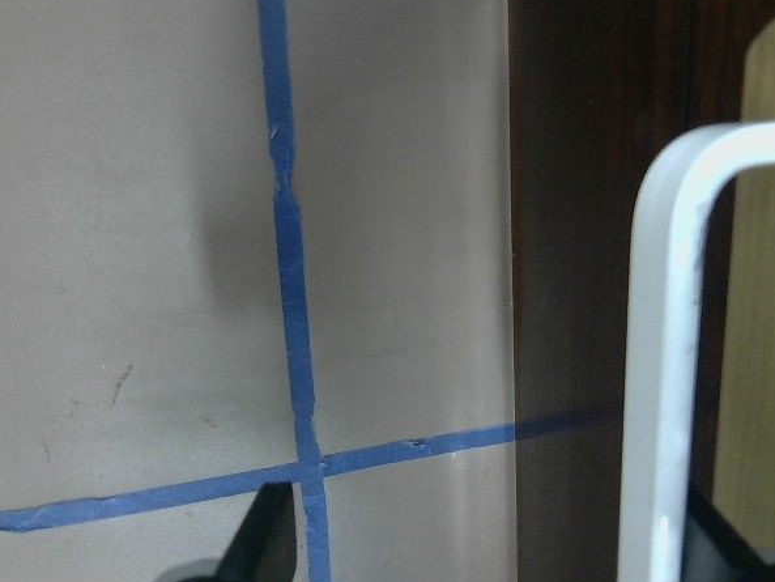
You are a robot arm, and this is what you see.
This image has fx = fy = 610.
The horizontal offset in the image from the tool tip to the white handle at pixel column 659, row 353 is 3.7 centimeters to the right.
